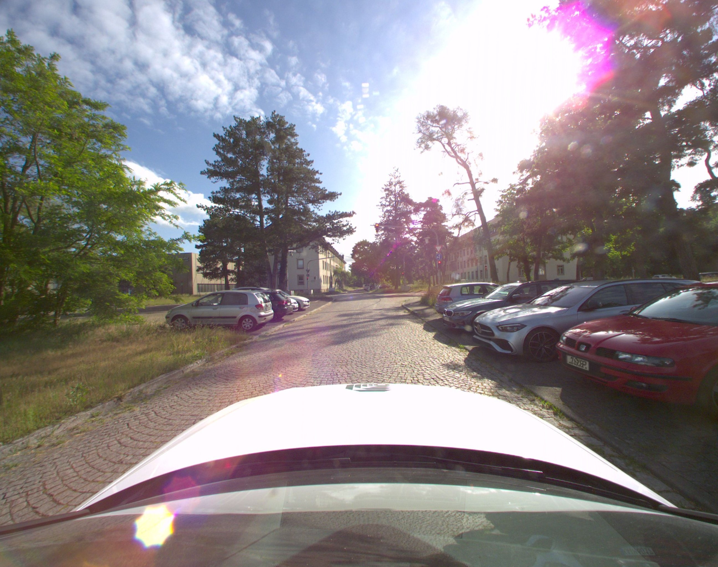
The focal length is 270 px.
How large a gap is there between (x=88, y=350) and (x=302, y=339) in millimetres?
5494

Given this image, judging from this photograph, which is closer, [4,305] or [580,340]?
[580,340]

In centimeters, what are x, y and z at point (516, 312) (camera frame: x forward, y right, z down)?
(560, 318, 63)

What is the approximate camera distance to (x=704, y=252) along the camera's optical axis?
6768 centimetres

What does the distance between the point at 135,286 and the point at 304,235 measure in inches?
759

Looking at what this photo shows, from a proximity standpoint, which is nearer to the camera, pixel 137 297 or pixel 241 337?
pixel 241 337

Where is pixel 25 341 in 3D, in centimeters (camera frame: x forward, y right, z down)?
(739, -931, 162)

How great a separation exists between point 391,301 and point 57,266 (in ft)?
65.2

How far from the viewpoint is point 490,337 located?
5.58 meters

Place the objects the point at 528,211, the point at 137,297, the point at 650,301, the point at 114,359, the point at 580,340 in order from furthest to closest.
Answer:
the point at 528,211, the point at 137,297, the point at 114,359, the point at 650,301, the point at 580,340

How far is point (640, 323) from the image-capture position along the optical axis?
3.62 meters

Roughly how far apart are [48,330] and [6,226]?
4026 millimetres

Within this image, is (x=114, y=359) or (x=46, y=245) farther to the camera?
(x=46, y=245)

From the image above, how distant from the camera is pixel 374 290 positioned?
2155 inches

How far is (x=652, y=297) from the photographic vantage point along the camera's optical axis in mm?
4270

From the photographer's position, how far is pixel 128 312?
9933 millimetres

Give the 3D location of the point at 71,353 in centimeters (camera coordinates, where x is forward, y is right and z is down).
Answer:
(661, -721, 173)

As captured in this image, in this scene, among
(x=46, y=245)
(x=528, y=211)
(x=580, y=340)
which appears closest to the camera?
(x=580, y=340)

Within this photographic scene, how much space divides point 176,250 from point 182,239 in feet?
10.4

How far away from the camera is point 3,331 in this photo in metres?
7.74

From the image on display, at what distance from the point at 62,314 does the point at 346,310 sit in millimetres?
12084

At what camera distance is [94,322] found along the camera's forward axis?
1081 cm

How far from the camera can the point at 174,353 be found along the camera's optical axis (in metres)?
6.30
